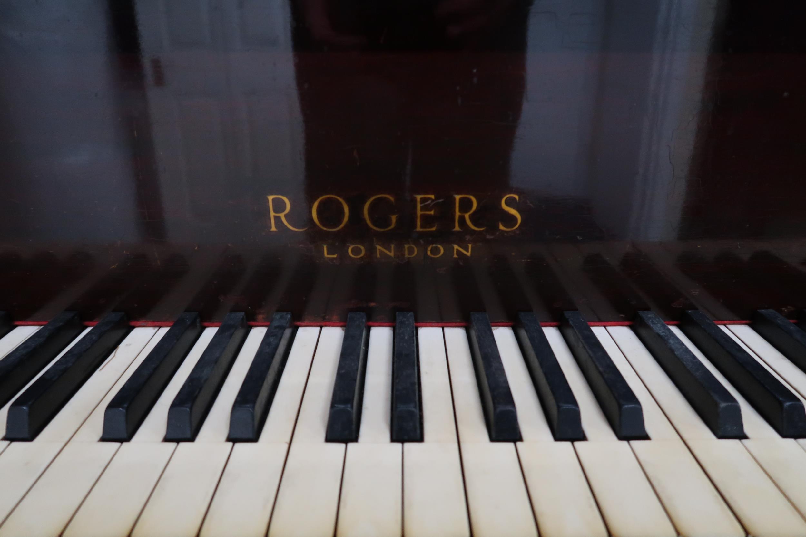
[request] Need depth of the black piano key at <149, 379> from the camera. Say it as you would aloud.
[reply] Twenty-six centimetres.
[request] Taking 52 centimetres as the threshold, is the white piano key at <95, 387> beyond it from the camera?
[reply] Nope.
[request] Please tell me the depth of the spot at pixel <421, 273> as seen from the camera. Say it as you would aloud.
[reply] Thirty centimetres.
